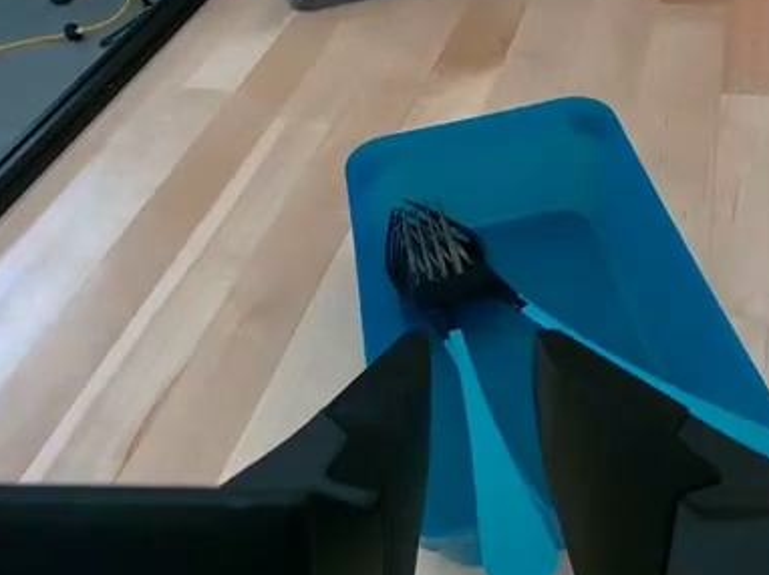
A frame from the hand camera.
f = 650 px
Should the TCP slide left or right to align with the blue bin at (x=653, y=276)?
Easy: right.
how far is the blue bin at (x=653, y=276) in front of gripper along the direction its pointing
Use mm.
About 163 millimeters along the axis.
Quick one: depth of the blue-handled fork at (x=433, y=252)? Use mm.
The depth is 315 millimeters.
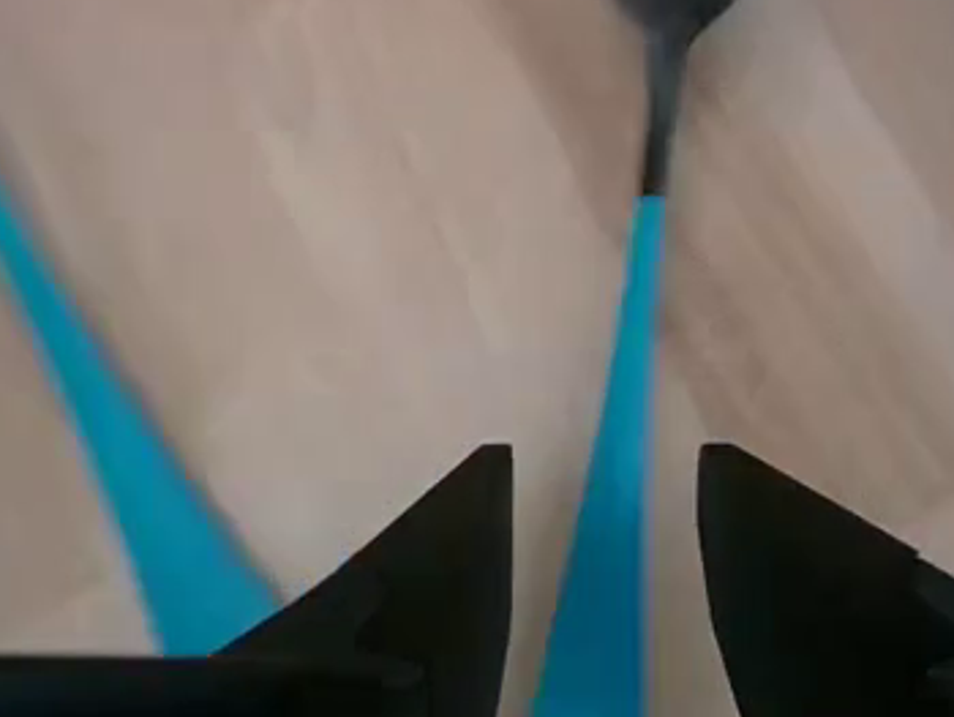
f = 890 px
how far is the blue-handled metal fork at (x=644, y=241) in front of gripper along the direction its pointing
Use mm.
About 36 millimeters along the axis.
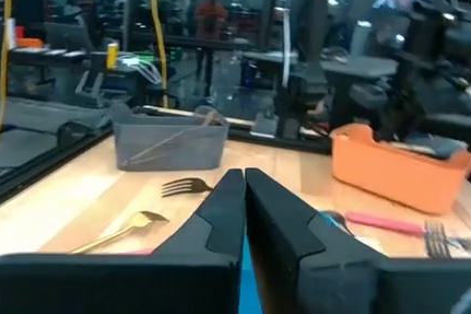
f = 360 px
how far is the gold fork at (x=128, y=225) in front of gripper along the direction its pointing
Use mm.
About 254 millimeters along the axis.
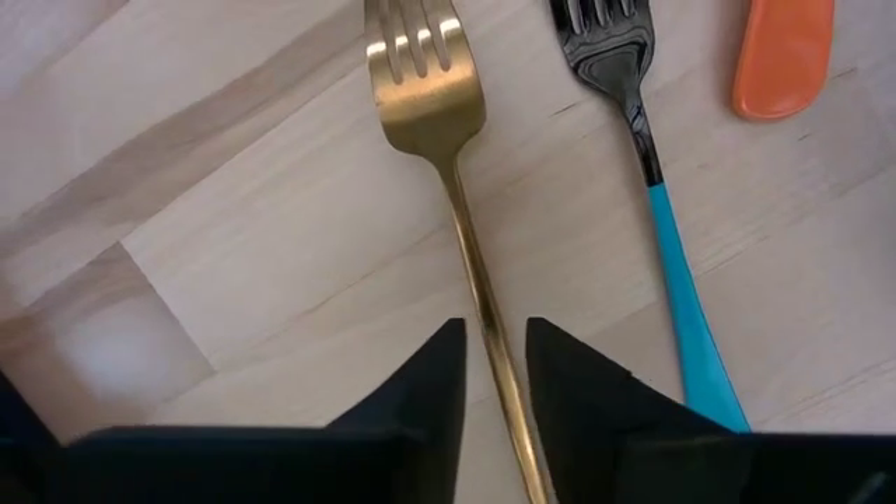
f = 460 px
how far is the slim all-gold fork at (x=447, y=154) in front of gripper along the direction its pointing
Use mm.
About 19 millimeters along the axis.
